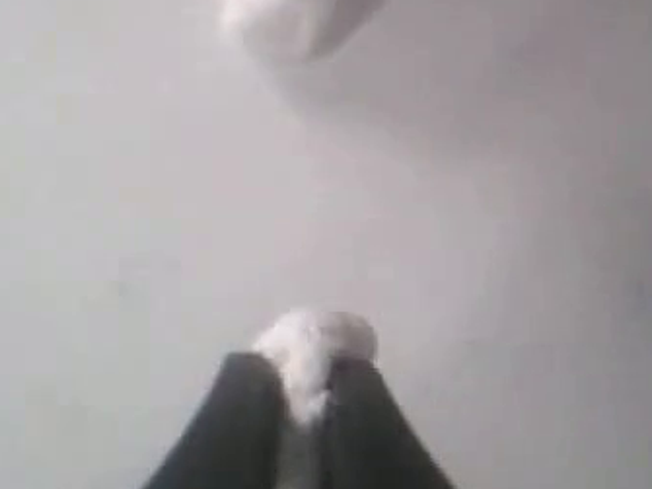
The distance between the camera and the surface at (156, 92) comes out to 0.183 m.
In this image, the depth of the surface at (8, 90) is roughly 0.180 m.
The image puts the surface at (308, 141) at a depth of 0.188 m.
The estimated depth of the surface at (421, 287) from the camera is 0.198 m.
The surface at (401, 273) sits 0.197 m from the camera.
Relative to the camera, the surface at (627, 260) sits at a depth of 0.200 m.
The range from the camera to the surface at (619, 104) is 0.193 m.
